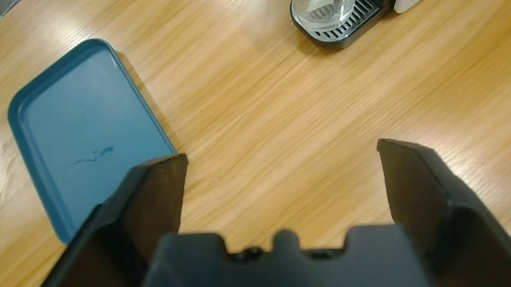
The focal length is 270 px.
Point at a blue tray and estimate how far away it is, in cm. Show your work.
Pixel: (84, 124)
Edge pixels: (29, 170), (143, 100)
Size in the image = √((143 - 29)² + (170 - 100)²) = 134 px
Real size ≈ 17.0 cm
Distance = focal length · real size / size in the image = 270 · 17.0 / 134 = 34.3 cm
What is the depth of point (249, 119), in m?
0.322
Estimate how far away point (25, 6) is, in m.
0.397
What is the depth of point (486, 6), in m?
0.305
